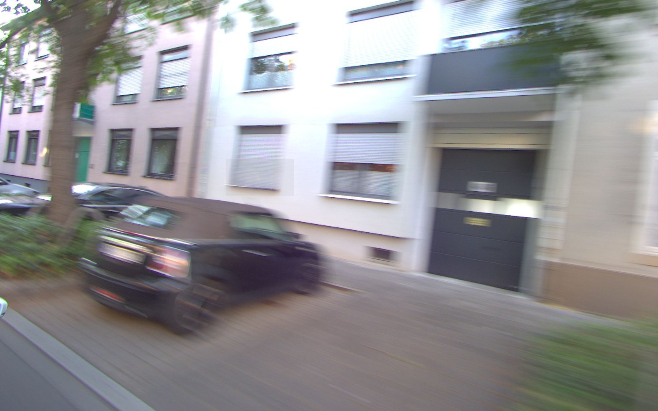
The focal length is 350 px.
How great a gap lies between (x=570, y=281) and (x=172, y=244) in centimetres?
693

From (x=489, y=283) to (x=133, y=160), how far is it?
14.2 meters

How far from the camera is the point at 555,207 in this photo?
6.71 metres

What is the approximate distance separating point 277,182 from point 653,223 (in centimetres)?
878

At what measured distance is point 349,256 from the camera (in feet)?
30.0

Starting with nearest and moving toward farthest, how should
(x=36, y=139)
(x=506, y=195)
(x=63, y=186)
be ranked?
1. (x=63, y=186)
2. (x=506, y=195)
3. (x=36, y=139)

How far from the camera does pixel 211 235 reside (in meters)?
3.94

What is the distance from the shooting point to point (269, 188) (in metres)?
10.7

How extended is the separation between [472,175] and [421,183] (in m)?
1.21

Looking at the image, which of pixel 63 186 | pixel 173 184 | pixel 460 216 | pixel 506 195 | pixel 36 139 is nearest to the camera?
pixel 63 186

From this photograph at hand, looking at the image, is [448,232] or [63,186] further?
[448,232]

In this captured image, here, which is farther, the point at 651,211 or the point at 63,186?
the point at 651,211

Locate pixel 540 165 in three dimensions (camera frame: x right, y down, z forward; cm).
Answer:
(460, -83, 753)

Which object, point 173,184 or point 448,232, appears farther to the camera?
point 173,184

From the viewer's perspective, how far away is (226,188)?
457 inches

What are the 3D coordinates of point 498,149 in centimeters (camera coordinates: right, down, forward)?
(385, -123, 785)

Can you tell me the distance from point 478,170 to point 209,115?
906 cm

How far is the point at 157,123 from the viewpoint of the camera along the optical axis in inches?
549

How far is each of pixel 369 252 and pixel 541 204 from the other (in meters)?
4.01

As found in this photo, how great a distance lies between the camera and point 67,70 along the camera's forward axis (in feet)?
16.2

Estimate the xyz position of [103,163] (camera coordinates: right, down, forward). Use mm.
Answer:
(-10364, -1872, 16009)

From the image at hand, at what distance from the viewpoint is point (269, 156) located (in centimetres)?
1081

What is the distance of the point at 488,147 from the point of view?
7.96 m
